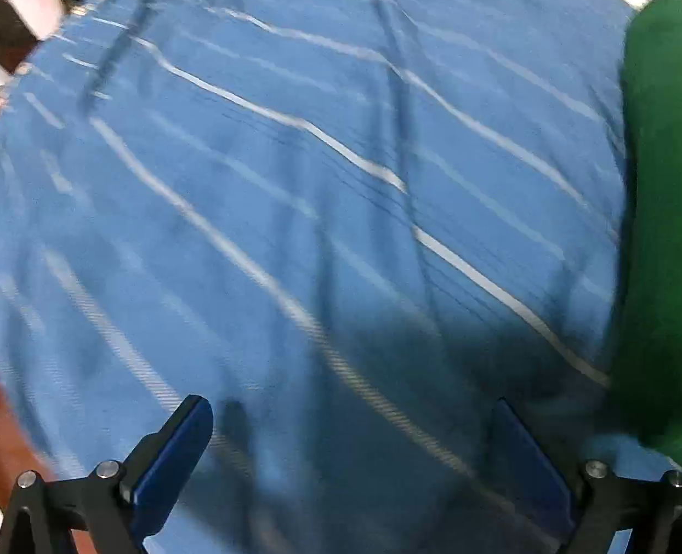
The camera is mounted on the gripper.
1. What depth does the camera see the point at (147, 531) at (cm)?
5.0 cm
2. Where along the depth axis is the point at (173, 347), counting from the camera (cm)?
10.6 cm
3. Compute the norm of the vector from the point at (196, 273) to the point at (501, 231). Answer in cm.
10.9 cm
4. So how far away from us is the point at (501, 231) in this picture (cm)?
10.8 cm
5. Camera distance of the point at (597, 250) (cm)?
10.2 cm
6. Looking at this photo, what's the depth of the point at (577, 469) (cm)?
5.6 cm
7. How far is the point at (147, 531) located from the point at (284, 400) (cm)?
5.9 cm
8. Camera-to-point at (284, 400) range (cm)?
10.0 cm
